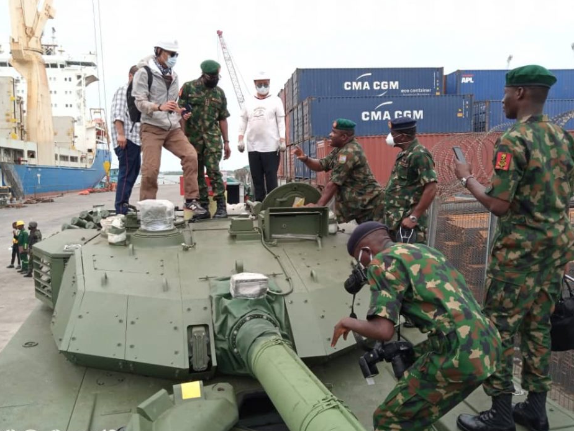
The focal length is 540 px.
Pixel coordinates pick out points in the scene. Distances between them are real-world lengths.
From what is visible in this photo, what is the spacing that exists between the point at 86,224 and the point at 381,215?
3.80m

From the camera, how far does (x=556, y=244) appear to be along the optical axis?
381cm

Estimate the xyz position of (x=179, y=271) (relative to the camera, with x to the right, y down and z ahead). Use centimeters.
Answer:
(-97, 50, 482)

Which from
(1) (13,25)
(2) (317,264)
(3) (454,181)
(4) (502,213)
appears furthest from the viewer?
(1) (13,25)

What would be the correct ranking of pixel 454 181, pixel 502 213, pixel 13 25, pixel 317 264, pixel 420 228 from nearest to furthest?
pixel 502 213, pixel 317 264, pixel 420 228, pixel 454 181, pixel 13 25

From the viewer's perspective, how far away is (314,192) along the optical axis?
21.3 feet

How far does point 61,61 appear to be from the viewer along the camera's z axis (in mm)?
55641

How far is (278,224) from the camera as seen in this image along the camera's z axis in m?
5.71

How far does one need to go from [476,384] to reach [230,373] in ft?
6.07

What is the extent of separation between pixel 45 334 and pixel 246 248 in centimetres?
212

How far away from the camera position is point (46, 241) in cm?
577

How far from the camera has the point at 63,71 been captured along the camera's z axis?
5497cm

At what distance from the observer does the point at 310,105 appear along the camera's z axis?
75.5 ft

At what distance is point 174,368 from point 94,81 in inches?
2351

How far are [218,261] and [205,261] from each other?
127 millimetres

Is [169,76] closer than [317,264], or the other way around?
[317,264]

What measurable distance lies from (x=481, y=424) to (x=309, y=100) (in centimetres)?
2048

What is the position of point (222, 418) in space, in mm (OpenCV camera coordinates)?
(-403, 1272, 3356)

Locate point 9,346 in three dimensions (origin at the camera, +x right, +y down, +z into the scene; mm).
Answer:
(-2483, 1171, 4795)

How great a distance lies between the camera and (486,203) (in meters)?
3.86

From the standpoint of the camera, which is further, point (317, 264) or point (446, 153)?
point (446, 153)

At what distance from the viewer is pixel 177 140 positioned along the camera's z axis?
718cm

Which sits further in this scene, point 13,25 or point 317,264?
point 13,25
